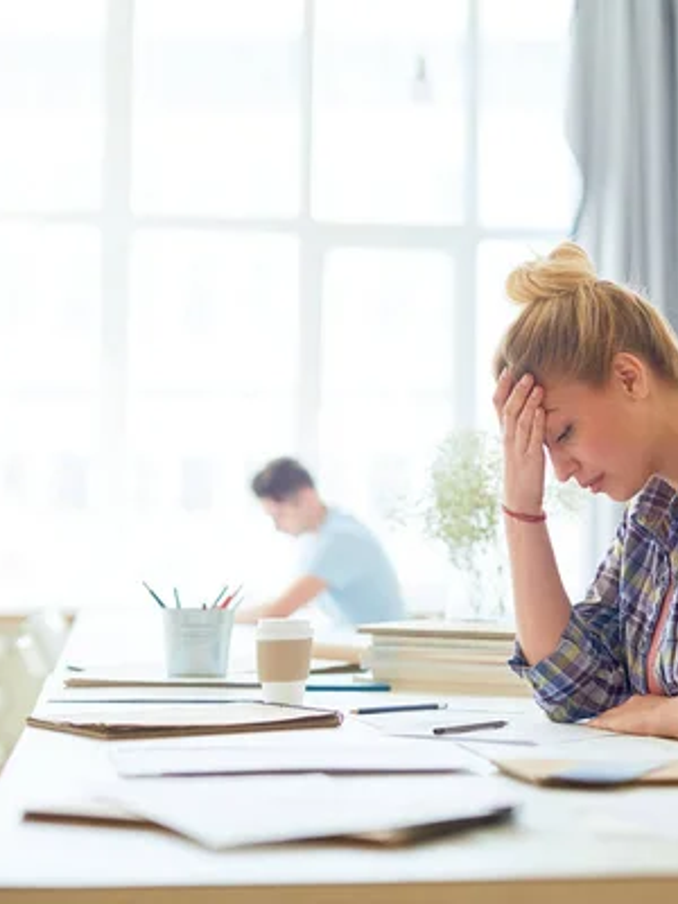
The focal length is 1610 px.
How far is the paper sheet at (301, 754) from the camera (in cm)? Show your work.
Edge pixels: (110, 758), (473, 754)
True size parallel to the image plane: about 30.7 cm
Size in the image = sqrt((473 - 110)^2 + (758 - 754)^2) = 363 px
Distance = focal length * true size / size in the image = 1610 * 30.7 / 363 = 136.2 cm
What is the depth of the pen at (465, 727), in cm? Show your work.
Edge pixels: (431, 732), (507, 724)
True size parallel to the image plane: about 8.0 cm
Size in the image = sqrt((507 - 431)^2 + (732 - 724)^2) = 76 px
Distance = focal length * true size / size in the image = 1610 * 8.0 / 76 = 169.5 cm
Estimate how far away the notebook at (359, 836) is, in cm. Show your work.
Edge pixels: (21, 817), (511, 821)
True size parallel to the image plane: about 33.2 cm
Size in the image = sqrt((511 - 21)^2 + (821 - 817)^2) = 490 px
Distance = focal length * true size / size in the image = 1610 * 33.2 / 490 = 109.1 cm
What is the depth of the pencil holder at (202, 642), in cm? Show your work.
Edge pixels: (162, 623), (234, 623)
True size parallel to the image plane: about 10.0 cm
Size in the image = 234 - 162 = 72 px
Distance = focal length * true size / size in the image = 1610 * 10.0 / 72 = 223.6 cm
